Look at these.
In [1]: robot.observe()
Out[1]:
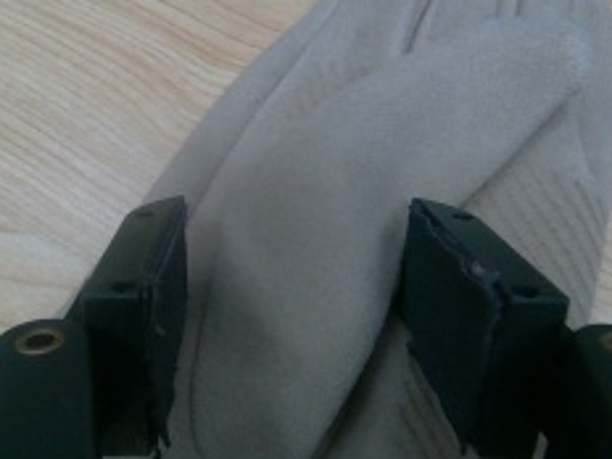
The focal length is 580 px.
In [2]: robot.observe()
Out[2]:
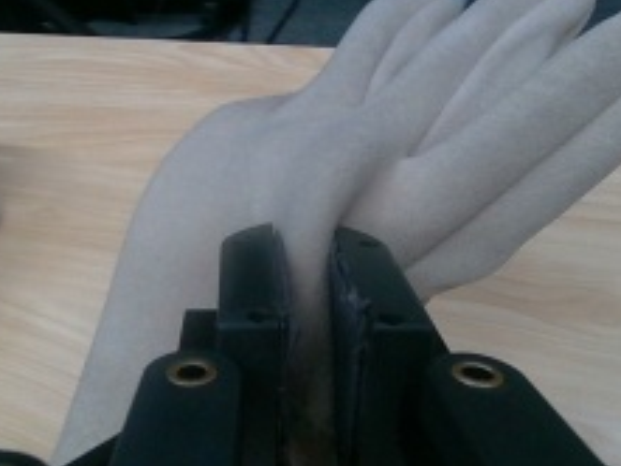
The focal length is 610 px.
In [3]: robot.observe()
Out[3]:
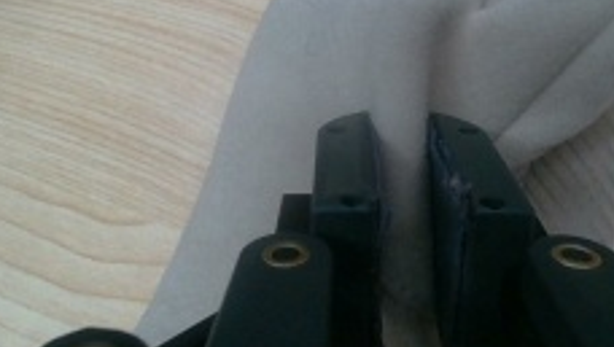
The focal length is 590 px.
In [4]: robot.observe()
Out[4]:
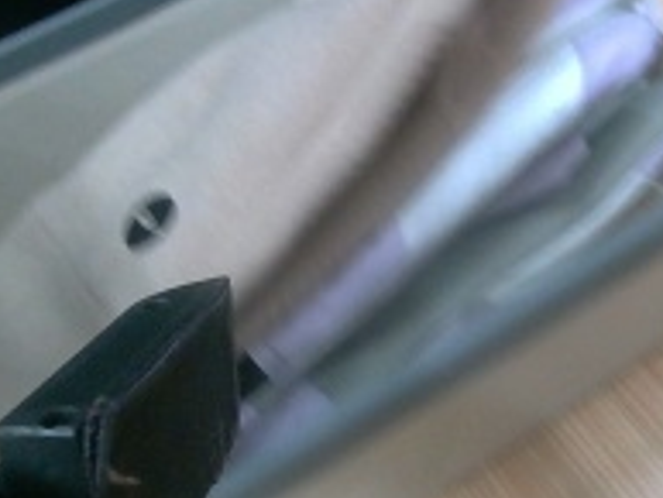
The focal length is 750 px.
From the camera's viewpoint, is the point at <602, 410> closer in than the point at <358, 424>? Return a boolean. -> False
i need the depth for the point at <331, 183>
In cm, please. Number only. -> 18.3
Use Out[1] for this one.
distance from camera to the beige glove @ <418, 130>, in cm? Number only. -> 10.1
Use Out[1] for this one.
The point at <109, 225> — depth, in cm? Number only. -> 11.8
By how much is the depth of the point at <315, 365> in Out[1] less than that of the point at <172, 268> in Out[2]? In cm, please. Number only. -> 4.0
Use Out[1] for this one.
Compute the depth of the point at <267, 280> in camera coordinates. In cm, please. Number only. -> 9.1
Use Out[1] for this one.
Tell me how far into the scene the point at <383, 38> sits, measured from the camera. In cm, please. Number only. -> 12.5
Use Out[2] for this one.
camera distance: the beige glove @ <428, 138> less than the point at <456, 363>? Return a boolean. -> False
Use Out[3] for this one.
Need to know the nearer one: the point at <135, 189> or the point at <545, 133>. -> point at <545, 133>
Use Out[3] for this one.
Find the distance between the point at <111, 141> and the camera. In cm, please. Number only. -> 16.8
